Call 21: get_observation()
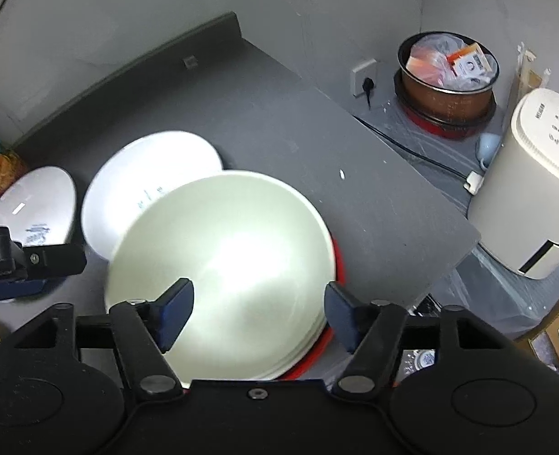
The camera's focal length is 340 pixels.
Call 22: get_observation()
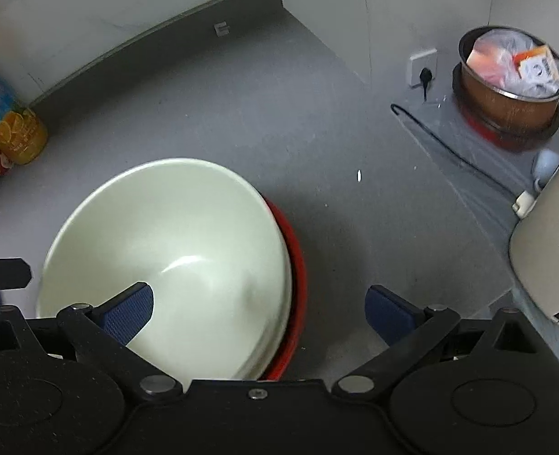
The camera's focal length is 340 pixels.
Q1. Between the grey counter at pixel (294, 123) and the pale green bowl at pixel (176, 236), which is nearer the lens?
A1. The pale green bowl.

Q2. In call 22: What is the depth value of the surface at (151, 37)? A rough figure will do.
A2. 41 cm.

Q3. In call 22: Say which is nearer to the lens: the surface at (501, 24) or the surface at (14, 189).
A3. The surface at (14, 189).

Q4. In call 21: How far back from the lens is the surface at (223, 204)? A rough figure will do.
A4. 24 cm.

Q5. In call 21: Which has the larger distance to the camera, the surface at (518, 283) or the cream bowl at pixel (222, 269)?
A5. The surface at (518, 283).

